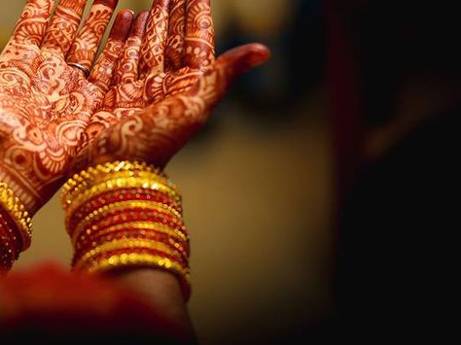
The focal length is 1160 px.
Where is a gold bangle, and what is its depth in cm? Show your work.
Pixel: (114, 186)
Edge pixels: (62, 203), (175, 189)
Size in the image = sqrt((175 - 62)**2 + (203 - 189)**2) = 114 px
Real size ~ 6.8 cm
Depth = focal length * real size / size in the image = 1160 * 6.8 / 114 = 69.2 cm
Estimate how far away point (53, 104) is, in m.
0.77
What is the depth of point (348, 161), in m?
0.97
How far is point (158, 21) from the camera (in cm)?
78.8
